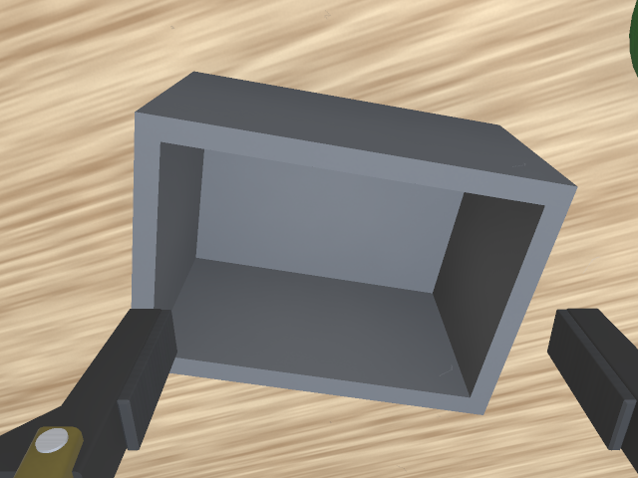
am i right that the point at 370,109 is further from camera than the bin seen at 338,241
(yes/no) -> no
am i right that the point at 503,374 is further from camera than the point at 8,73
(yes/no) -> yes
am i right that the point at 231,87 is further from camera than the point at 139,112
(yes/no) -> yes
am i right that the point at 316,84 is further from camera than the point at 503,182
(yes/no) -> yes
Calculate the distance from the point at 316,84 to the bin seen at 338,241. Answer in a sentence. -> The bin seen at 338,241 lies at a distance from the point at 316,84 of about 0.059 m.
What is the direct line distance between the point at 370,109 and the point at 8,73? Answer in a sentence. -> The real-world distance between the point at 370,109 and the point at 8,73 is approximately 0.124 m.
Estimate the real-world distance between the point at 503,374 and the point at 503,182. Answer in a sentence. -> The distance separating the point at 503,374 and the point at 503,182 is roughly 0.136 m.
